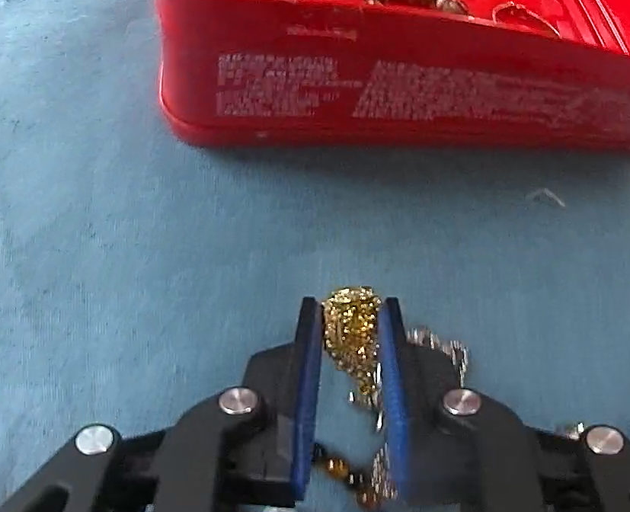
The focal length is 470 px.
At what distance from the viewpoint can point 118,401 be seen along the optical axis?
0.121m

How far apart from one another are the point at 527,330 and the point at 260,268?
0.317ft

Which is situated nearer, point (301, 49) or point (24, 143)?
point (301, 49)

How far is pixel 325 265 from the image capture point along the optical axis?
0.147 m

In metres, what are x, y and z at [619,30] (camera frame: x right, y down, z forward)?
(0.180, -0.129, 0.209)

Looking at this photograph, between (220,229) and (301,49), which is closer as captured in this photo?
(301,49)

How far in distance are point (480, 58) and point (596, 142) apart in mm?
100

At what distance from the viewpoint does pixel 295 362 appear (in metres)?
0.094

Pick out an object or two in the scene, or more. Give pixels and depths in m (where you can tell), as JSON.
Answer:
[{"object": "gold chain", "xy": [350, 333]}, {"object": "red tin", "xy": [423, 97], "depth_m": 0.137}, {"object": "thin ring", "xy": [522, 17]}, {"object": "silver chain", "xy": [445, 349]}]

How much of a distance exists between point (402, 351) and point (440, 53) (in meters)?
0.080

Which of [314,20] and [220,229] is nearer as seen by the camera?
[314,20]

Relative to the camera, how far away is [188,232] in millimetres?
140

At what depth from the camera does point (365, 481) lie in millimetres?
128

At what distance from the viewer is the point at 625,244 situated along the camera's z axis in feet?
0.588

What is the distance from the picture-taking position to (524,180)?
175 mm

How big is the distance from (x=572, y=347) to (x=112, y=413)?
0.160m

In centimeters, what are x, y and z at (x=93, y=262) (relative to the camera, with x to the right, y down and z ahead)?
(-6.7, 0.3, 13.0)

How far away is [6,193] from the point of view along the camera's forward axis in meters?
0.128
